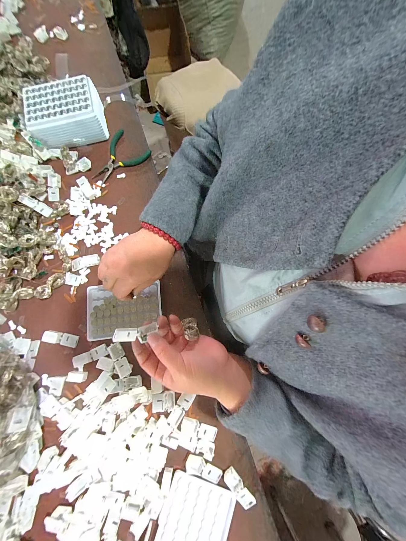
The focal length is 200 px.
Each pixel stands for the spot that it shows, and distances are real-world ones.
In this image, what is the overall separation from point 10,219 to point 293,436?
56.0cm

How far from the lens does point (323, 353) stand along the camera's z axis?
17.2 cm

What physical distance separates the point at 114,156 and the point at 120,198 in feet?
0.30

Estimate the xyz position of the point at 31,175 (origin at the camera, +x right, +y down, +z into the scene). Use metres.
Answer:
(-0.348, -0.194, 0.396)

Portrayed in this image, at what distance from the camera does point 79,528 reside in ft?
0.91

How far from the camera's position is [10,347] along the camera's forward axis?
1.090 feet

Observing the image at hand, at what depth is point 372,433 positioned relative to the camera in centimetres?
15.5

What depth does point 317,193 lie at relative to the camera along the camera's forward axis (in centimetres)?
15.2

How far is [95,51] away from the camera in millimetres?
480

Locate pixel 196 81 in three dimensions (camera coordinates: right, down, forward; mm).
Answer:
(-28, -816, 845)

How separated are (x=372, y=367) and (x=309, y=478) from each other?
0.623ft

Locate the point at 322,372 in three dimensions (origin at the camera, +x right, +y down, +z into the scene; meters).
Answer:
(0.107, 0.092, 0.175)

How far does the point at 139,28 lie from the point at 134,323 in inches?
47.60

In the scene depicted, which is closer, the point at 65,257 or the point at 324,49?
the point at 324,49

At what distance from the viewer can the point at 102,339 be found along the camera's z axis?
33.6 cm

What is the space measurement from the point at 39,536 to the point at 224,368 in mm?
373

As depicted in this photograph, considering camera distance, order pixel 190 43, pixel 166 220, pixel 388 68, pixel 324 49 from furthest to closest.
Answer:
pixel 190 43, pixel 166 220, pixel 324 49, pixel 388 68

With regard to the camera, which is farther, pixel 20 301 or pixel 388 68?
pixel 20 301

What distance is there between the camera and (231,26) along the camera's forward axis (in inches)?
57.90

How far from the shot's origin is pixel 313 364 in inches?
7.07

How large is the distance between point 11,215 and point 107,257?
257 mm

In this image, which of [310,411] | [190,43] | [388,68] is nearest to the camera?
[388,68]

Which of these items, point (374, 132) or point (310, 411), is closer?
point (374, 132)
